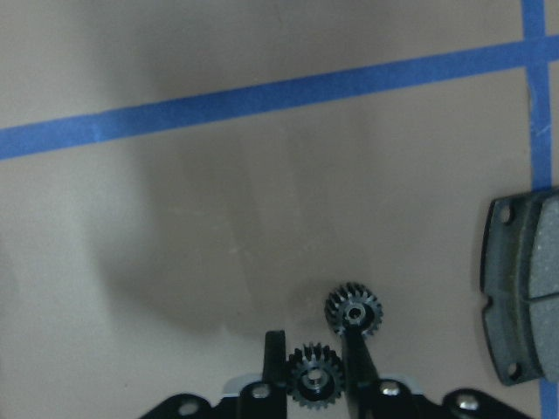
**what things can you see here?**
two small gears, a brake pad, blue tape, gripper fingers

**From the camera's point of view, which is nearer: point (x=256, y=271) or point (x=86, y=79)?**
The closer one is point (x=86, y=79).

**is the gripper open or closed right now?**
partly open, around something

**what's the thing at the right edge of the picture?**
it looks like a brake pad with a dark backing plate and a grey face.

